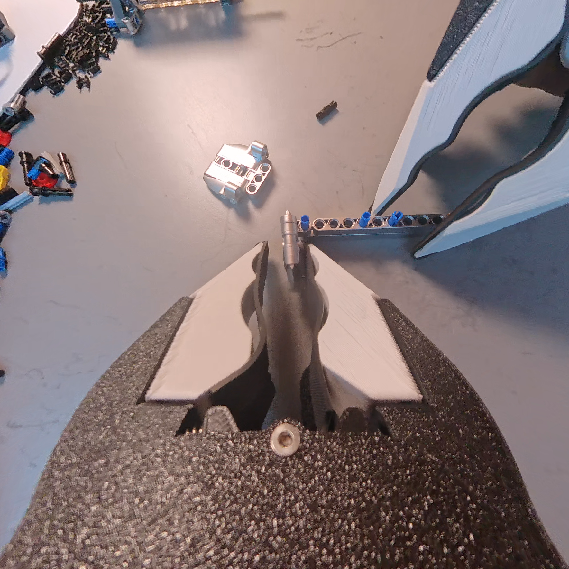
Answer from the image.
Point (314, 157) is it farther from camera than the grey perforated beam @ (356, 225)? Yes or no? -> yes
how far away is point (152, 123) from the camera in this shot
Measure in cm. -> Estimated at 18.6 centimeters.
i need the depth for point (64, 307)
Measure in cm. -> Its depth is about 16.4 centimeters.
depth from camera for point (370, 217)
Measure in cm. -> 13.8 centimeters.
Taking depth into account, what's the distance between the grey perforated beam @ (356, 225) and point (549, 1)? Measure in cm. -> That's roughly 10.0 centimeters.
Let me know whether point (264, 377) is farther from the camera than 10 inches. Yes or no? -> no
